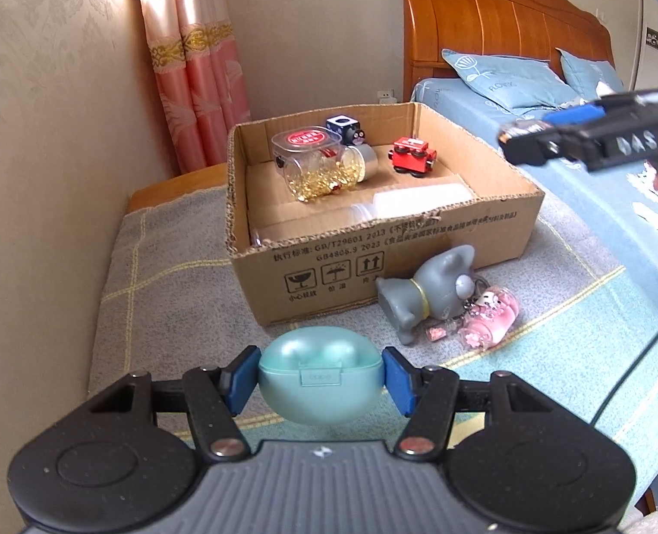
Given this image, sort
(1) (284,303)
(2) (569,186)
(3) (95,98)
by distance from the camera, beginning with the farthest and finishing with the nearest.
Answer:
(2) (569,186)
(3) (95,98)
(1) (284,303)

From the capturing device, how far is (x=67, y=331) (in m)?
0.20

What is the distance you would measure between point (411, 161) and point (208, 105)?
1.586 feet

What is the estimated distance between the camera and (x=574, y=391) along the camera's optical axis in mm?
178

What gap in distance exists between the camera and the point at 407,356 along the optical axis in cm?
21.7

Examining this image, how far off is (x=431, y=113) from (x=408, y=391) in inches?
14.52

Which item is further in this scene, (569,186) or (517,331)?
(569,186)

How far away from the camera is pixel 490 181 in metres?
0.29

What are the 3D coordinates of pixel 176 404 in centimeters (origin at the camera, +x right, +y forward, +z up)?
(-4.8, 8.7, -4.3)

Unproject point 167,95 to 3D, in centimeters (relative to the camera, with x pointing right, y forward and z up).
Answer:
(-33.2, 53.9, 36.0)

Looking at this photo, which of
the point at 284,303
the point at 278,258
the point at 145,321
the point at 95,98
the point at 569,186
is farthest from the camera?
the point at 569,186

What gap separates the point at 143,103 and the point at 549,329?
0.73 m

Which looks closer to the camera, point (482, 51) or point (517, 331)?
point (517, 331)

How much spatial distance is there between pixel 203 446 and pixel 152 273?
268 mm

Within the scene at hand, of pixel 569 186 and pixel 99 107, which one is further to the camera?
pixel 569 186

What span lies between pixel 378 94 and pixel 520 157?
1412 mm

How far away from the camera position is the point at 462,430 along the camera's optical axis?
6.89 inches

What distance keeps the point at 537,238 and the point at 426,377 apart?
281 millimetres

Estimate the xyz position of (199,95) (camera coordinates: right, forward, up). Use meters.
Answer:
(-0.269, 0.565, 0.361)

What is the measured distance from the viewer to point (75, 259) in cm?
24.0

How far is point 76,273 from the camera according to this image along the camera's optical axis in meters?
0.24

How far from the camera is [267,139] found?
1.225ft

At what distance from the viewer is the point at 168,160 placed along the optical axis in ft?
2.13
